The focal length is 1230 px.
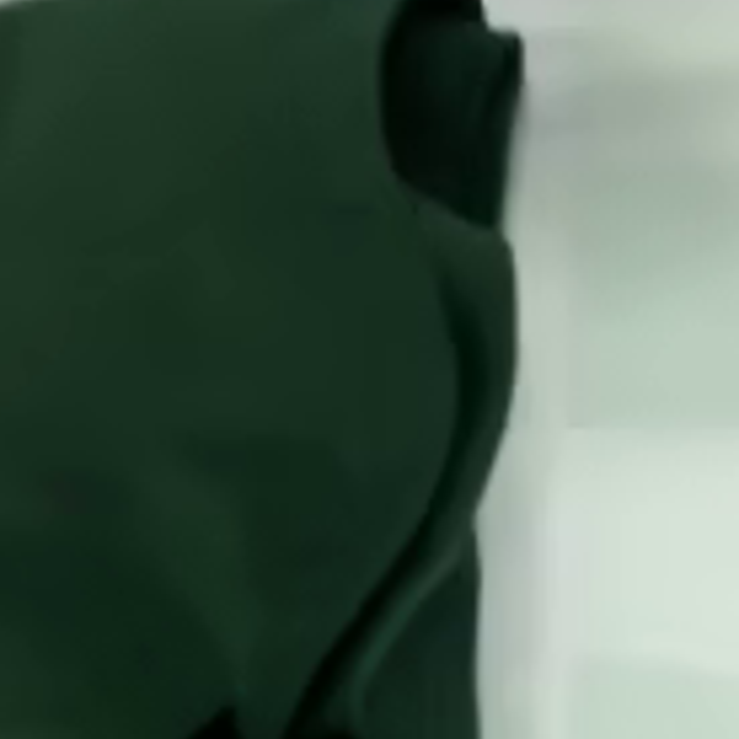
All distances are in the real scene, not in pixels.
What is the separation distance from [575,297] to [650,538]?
0.134 feet

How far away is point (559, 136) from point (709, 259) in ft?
0.094

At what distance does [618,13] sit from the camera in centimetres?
18.4

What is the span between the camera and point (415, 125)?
0.198 metres

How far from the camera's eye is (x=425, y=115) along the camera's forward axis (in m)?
0.197

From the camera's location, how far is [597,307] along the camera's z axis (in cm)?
19.6

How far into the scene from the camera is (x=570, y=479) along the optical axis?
0.673 ft

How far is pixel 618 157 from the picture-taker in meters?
0.189

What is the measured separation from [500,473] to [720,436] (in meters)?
0.036

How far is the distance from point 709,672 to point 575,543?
0.030 metres

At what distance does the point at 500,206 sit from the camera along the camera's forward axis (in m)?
0.199

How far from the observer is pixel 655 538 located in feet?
0.661

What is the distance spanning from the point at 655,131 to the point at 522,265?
28 mm

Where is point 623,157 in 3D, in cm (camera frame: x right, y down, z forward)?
(3.7, -3.1, 18.9)

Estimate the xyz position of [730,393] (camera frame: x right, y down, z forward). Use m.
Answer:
(0.054, 0.004, 0.191)

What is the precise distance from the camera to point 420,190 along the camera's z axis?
19.9 cm

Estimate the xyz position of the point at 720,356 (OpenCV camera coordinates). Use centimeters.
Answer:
(5.2, -0.2, 19.0)
